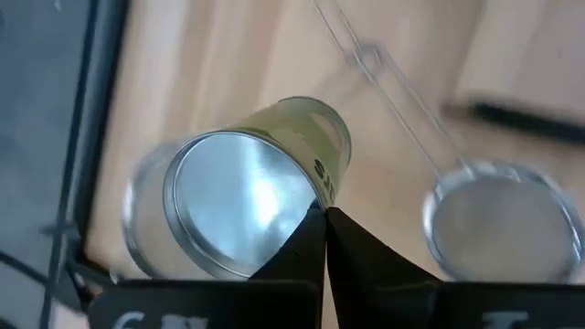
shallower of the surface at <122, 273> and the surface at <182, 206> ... surface at <182, 206>
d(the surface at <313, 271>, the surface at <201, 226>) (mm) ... 86
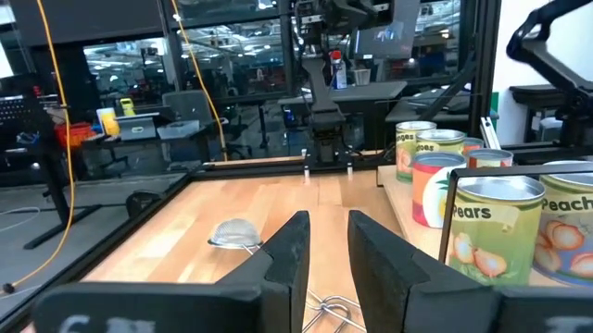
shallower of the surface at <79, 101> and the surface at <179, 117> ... surface at <179, 117>
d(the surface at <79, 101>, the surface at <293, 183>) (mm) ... 3843
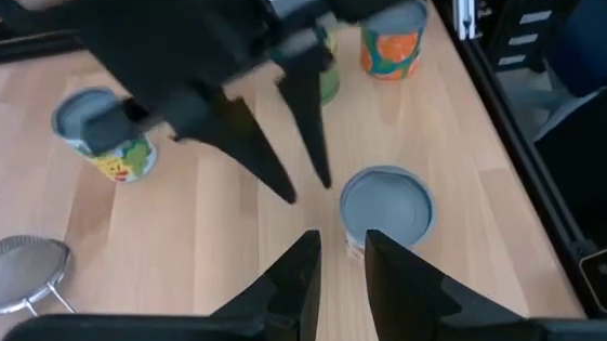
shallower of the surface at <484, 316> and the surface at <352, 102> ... surface at <484, 316>
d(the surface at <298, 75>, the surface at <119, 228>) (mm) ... 291
